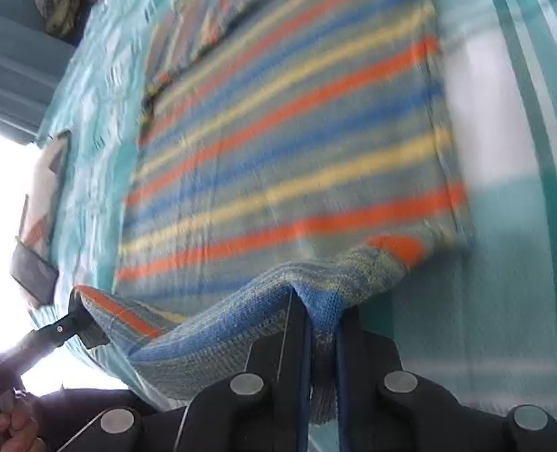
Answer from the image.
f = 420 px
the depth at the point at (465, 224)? about 15.5 cm
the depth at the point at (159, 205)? about 36.7 cm
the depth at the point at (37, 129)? about 198.6 cm
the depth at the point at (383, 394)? about 7.4 cm
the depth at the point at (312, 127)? about 23.3 cm
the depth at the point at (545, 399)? about 12.0 cm
